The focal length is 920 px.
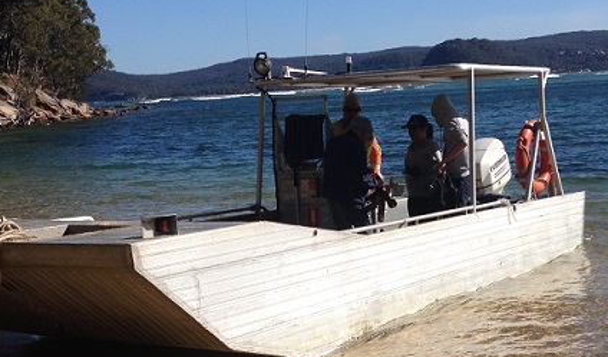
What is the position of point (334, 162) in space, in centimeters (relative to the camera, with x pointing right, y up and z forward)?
(29, 15, 855)

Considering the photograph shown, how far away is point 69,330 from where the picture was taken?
276 inches

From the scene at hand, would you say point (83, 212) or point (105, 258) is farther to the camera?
point (83, 212)

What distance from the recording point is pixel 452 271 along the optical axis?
876 centimetres

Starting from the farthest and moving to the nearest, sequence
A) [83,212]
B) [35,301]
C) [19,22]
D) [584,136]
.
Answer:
[19,22]
[584,136]
[83,212]
[35,301]

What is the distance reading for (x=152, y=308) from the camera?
19.6 feet

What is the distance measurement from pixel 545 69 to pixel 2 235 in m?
6.98

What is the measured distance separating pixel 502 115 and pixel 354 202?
51.3m

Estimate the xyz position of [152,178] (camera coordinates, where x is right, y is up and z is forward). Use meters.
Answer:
(-4.27, 0.00, 26.18)

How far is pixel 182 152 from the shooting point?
37.0 m

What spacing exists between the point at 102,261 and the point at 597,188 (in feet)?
51.0

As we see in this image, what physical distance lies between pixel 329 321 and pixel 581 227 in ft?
19.1

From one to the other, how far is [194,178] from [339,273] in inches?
729

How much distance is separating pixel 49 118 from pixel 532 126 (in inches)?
2562

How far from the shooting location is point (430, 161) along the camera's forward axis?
32.0 ft

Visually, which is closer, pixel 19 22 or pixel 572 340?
pixel 572 340

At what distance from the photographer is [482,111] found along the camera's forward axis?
65.9 metres

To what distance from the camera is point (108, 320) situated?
255 inches

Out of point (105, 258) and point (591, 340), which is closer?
point (105, 258)

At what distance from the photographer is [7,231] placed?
6.25 m

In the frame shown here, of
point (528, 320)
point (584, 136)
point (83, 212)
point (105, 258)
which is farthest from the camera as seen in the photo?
point (584, 136)

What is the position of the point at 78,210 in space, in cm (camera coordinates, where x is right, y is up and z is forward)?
(-442, -62, 1817)

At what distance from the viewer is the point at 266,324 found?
6.55 m
